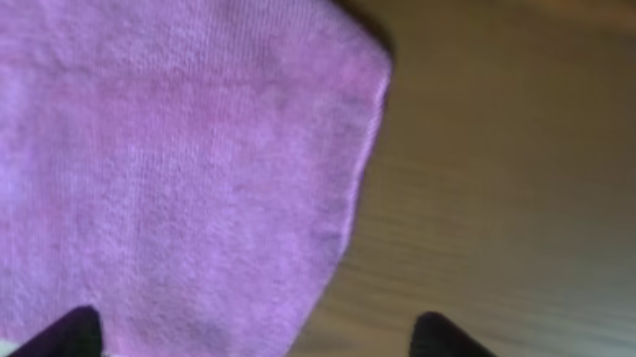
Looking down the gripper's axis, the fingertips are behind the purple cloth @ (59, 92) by 148 mm.
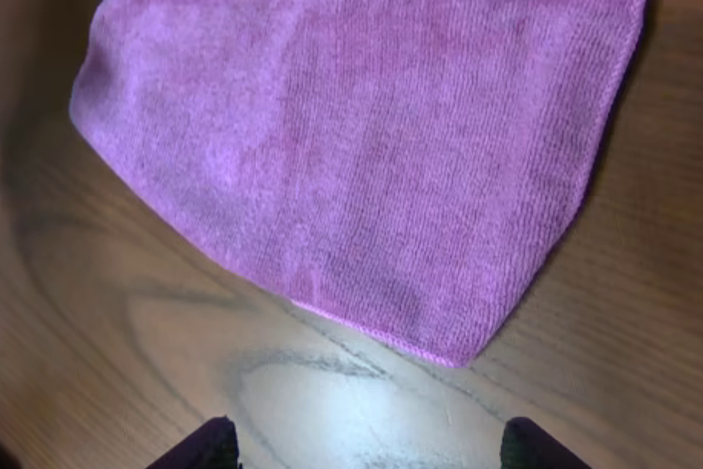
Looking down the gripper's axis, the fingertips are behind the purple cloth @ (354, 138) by 165 mm.
